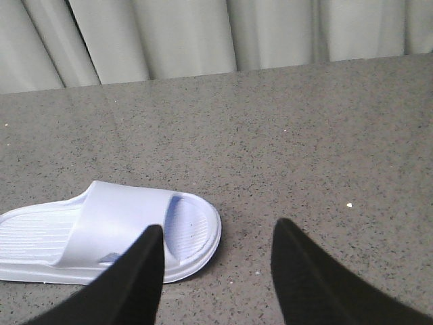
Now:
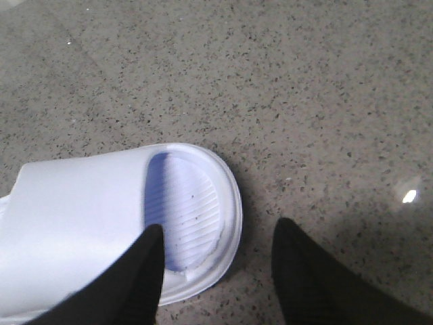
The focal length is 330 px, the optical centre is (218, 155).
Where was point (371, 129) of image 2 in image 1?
[301, 213]
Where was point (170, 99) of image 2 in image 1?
[186, 171]
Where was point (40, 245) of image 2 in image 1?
[102, 222]
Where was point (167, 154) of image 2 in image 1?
[180, 198]
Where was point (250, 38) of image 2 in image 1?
[244, 149]
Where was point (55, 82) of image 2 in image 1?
[107, 143]
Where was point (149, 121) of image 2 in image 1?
[169, 180]
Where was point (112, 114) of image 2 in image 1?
[144, 171]
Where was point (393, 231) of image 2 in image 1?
hidden
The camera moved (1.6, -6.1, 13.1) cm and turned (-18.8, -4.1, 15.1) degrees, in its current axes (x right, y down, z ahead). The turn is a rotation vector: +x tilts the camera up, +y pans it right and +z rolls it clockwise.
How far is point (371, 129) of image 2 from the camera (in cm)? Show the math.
In image 1: (301, 213)
Lens distortion: small
Without the rotation = (301, 213) rotated by (18.8, 4.1, -15.1) degrees = (325, 77)
Disparity in y = 77 - 129 = -52 px
Pixels from centre = 77 - 155 = -78 px
Depth = (focal length * move down - pixels from centre * move ahead) / disparity = (330 * (-6.1) - (-78) * 13.1) / (-52) = (-2013 - (-1021.8)) / (-52) = -991.2 / (-52) = 19.1 cm
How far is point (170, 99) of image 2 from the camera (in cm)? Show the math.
In image 1: (186, 171)
Lens distortion: small
Without the rotation = (186, 171) rotated by (18.8, 4.1, -15.1) degrees = (200, 67)
Disparity in y = 67 - 99 = -32 px
Pixels from centre = 67 - 155 = -88 px
Depth = (focal length * move down - pixels from centre * move ahead) / disparity = (330 * (-6.1) - (-88) * 13.1) / (-32) = (-2013 - (-1152.8)) / (-32) = -860.2 / (-32) = 26.9 cm
